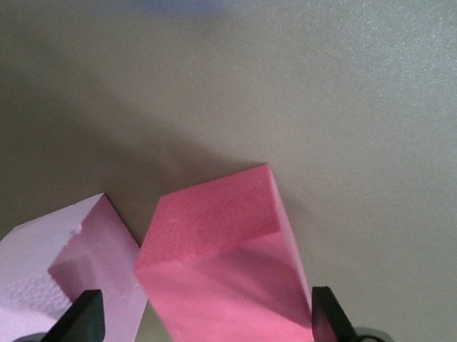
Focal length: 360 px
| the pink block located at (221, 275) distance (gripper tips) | 3.1 cm. |
